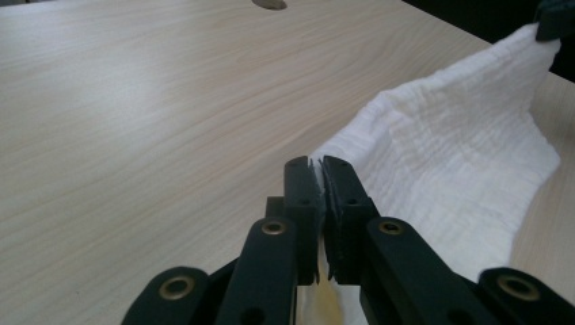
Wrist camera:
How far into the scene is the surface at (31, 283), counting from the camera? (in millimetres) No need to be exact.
138
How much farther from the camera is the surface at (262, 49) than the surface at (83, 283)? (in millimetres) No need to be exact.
176
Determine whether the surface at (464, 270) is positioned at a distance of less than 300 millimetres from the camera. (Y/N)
Y.
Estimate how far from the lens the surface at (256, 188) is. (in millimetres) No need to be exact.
197
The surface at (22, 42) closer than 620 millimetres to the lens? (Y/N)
Y.
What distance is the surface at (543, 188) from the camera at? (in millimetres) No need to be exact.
250
